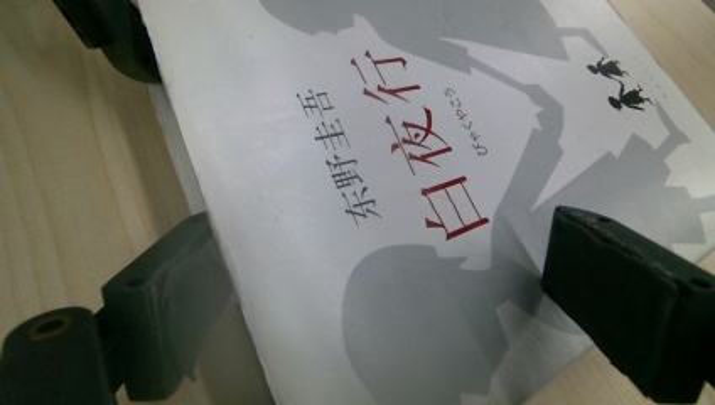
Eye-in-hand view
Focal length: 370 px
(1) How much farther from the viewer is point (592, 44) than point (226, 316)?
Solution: 4 in
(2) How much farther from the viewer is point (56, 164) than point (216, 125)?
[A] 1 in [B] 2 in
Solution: [A] 1 in
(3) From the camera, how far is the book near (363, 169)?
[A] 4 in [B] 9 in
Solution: [A] 4 in
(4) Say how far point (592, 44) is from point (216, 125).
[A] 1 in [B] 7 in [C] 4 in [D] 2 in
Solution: [B] 7 in
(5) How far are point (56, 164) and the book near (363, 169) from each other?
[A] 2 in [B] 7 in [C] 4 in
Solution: [C] 4 in
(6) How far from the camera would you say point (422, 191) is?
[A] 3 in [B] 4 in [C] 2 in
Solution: [B] 4 in
